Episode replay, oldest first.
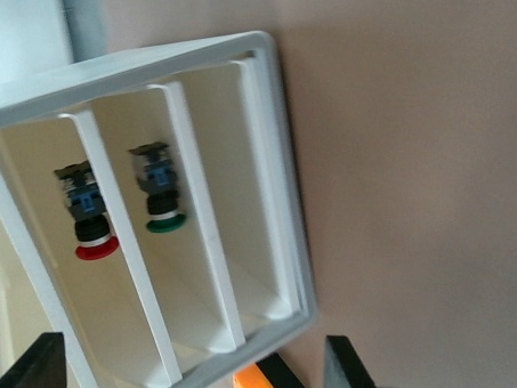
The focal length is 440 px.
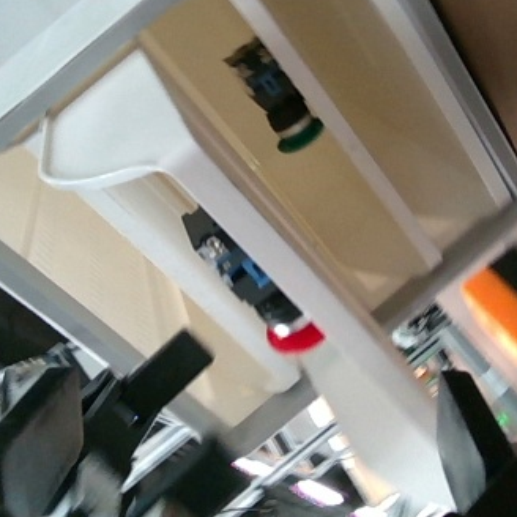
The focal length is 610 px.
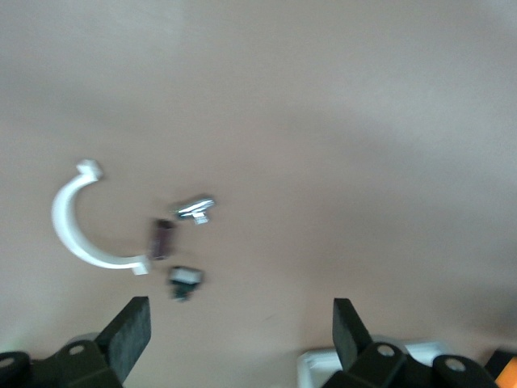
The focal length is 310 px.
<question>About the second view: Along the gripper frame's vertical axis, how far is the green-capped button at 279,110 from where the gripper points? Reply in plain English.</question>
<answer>That's 0.081 metres up, gripper frame.</answer>
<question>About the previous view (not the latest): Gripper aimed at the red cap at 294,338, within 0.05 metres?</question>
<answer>Yep</answer>
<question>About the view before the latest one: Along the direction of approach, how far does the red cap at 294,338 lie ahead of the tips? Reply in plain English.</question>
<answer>The red cap at 294,338: 0.110 metres.</answer>
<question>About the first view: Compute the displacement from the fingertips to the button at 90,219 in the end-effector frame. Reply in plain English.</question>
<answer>Travel 0.100 metres left, 0.021 metres up and 0.205 metres forward.</answer>
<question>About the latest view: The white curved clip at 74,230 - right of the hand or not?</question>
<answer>Nope</answer>
